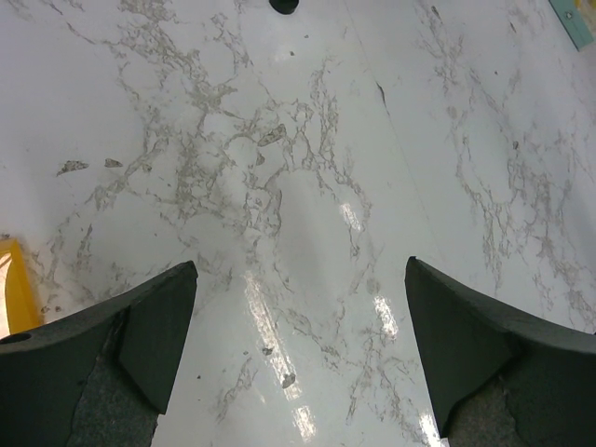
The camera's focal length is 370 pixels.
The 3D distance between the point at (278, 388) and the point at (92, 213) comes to 0.155 meters.
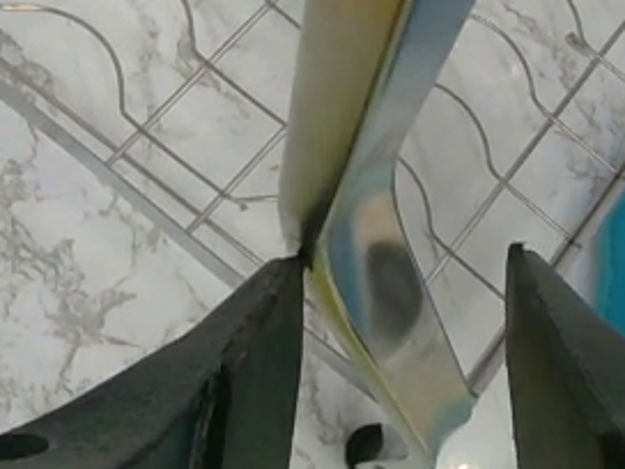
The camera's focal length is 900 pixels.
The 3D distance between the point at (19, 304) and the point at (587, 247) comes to 0.247 meters.
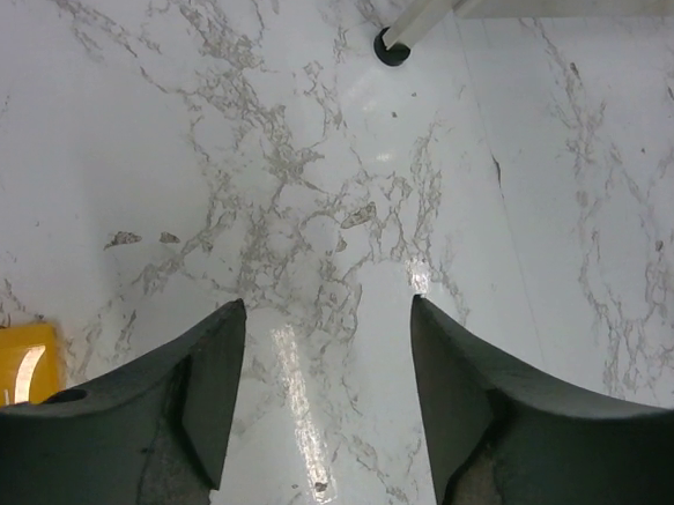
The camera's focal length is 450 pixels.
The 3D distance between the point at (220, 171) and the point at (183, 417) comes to 0.167 meters.
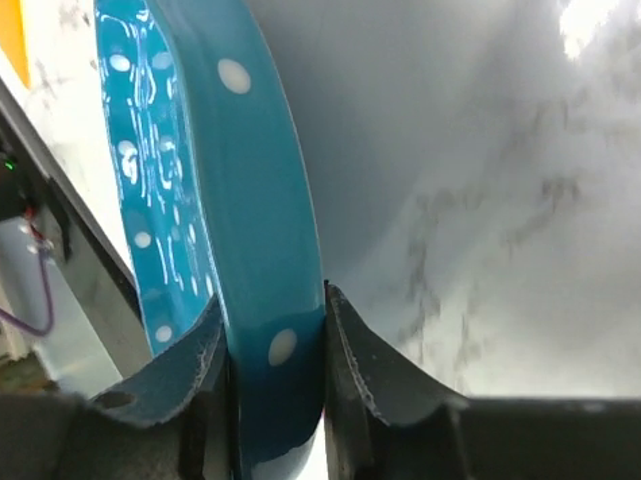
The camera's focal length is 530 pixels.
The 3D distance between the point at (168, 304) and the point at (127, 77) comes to 0.105 meters.
